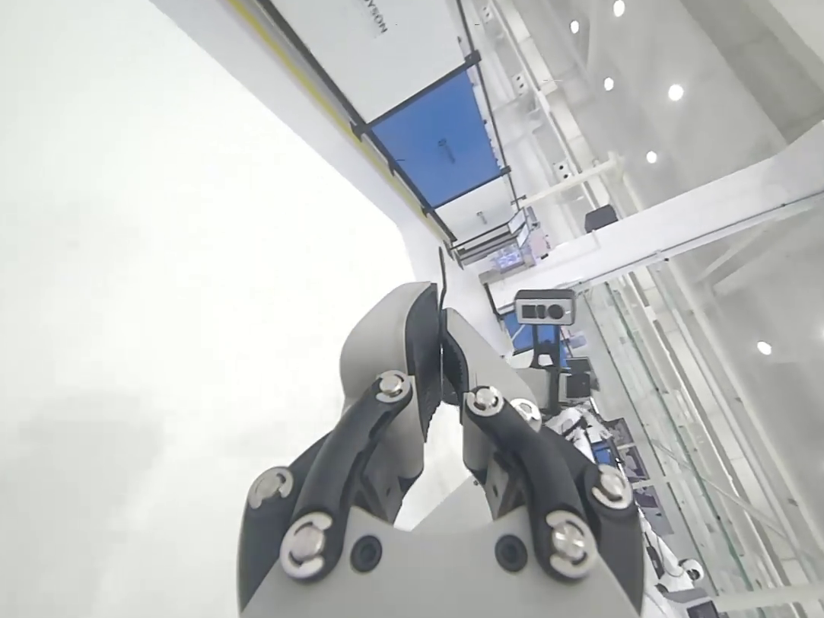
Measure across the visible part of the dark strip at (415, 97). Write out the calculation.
Actual size ≈ 83.3 cm
Opposite edges: (373, 127), (479, 54)
Size in the image = √((479 - 373)² + (127 - 54)²) = 129 px
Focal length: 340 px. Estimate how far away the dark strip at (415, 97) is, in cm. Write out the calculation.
Distance from the camera = focal length × actual size / size in the image = 340 × 83.3 / 129 = 219.6 cm
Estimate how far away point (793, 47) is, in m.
2.74
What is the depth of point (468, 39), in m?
2.04
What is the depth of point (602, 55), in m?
4.61
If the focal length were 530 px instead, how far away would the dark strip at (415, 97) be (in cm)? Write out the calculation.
Distance from the camera = focal length × actual size / size in the image = 530 × 83.3 / 129 = 342.2 cm
